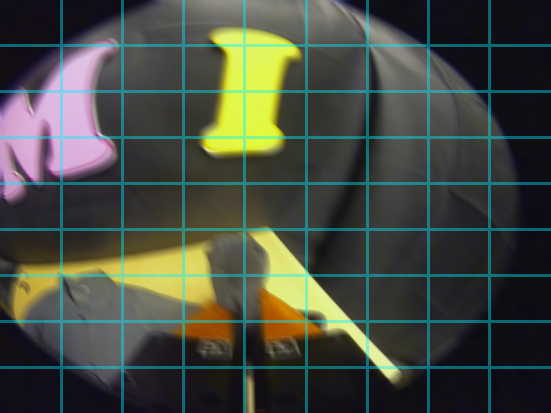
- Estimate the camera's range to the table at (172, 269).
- approximately 390 millimeters
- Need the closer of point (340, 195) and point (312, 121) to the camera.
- point (312, 121)
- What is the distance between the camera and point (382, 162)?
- approximately 457 millimeters
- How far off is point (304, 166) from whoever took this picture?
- approximately 466 millimeters
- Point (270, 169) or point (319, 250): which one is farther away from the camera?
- point (319, 250)
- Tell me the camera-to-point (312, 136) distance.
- approximately 415 millimeters
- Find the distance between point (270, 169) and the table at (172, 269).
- approximately 376 millimeters
